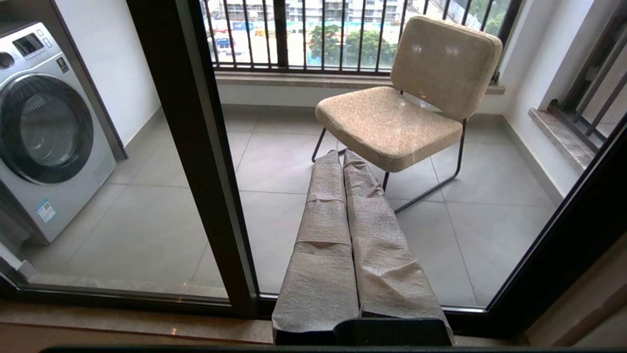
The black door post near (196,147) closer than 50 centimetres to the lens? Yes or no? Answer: No.
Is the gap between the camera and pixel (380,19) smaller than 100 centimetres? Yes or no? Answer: No.
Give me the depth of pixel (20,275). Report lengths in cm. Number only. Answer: 125
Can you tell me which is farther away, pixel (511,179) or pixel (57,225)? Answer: pixel (511,179)
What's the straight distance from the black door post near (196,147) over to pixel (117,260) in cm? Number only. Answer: 104
